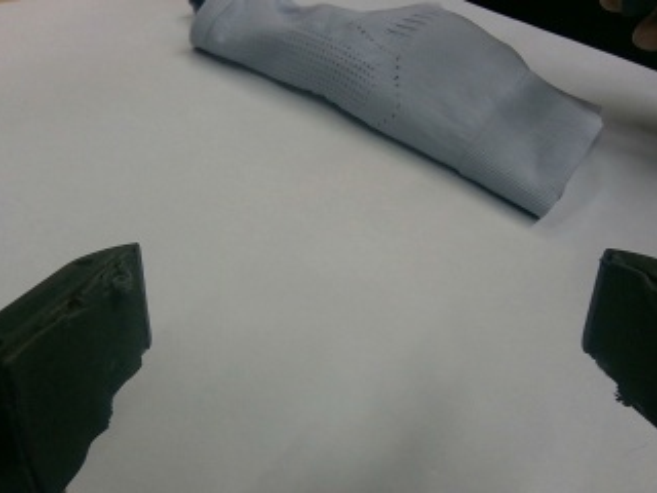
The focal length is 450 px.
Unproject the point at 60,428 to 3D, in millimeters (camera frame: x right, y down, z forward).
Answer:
(-39, 26, 64)

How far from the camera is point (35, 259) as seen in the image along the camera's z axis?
0.581ft

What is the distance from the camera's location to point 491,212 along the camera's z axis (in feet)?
0.82

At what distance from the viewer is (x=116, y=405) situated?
5.59 inches

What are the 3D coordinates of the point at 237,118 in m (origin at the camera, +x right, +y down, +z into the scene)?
(-0.057, -0.080, 0.276)

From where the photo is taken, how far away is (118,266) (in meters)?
0.08

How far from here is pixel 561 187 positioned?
248 millimetres

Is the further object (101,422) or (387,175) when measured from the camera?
(387,175)

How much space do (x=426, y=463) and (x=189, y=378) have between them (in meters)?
0.08

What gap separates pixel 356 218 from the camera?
22.7cm

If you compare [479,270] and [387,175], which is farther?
[387,175]

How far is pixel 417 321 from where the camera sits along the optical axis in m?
0.19

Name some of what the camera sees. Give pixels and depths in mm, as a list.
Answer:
- garment (423, 93): 266 mm

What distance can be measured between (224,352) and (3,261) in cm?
9.8

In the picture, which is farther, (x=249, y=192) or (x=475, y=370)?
(x=249, y=192)

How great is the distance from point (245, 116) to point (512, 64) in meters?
0.17

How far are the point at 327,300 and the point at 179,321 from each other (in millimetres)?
59

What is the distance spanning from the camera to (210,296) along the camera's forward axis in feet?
0.59
